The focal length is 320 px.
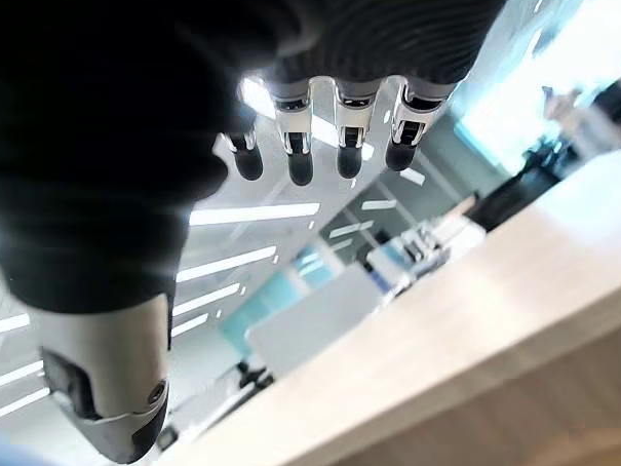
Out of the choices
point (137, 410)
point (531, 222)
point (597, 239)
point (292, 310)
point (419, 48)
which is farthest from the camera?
point (292, 310)

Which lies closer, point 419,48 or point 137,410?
point 419,48

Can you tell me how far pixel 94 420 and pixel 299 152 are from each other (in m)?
0.148

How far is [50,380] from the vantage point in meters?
0.098

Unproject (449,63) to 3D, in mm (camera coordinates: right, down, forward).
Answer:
(35, -44, 88)

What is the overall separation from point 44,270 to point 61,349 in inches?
1.03

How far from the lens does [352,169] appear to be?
19.6cm

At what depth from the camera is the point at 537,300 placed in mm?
224

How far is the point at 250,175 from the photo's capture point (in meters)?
0.201

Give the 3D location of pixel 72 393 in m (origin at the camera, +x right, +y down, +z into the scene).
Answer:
(-0.074, 0.050, 0.094)

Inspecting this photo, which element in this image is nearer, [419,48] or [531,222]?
[419,48]

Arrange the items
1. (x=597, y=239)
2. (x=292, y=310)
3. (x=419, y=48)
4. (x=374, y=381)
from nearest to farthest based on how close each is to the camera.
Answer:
(x=419, y=48) < (x=597, y=239) < (x=374, y=381) < (x=292, y=310)

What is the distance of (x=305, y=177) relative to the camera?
0.682ft

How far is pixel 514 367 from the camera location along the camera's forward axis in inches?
7.97

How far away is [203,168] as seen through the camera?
65mm

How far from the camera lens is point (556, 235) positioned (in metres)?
0.305

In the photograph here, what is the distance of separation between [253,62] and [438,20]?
0.041 meters

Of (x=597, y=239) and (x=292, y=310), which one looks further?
(x=292, y=310)

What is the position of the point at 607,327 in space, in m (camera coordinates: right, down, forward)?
(0.161, 0.052, 0.184)

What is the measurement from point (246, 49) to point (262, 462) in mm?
350

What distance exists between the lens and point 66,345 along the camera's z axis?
7.4cm

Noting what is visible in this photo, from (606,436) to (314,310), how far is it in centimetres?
113.9
